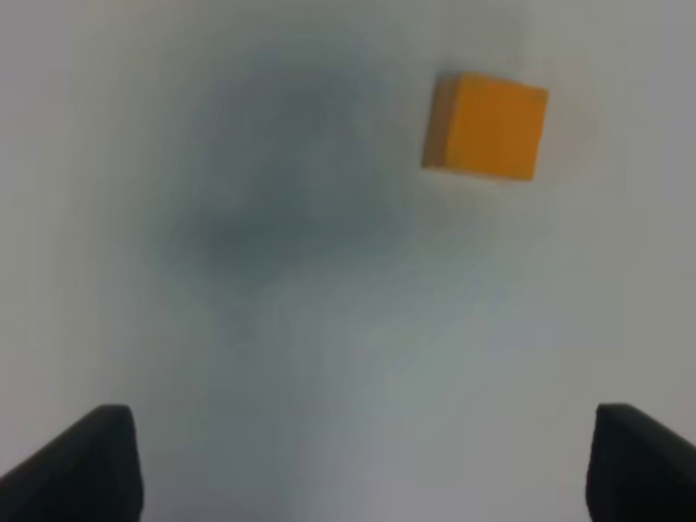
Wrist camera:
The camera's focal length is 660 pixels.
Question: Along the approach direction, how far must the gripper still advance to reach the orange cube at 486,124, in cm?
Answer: 18.7 centimeters

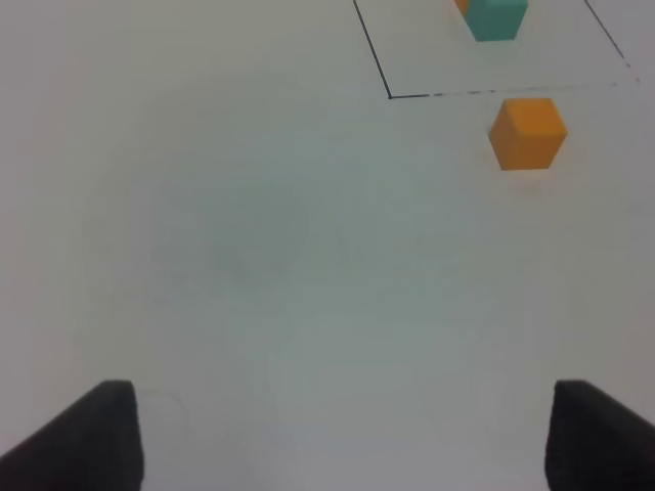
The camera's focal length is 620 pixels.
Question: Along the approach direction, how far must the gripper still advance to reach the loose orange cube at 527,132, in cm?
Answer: 36.0 centimeters

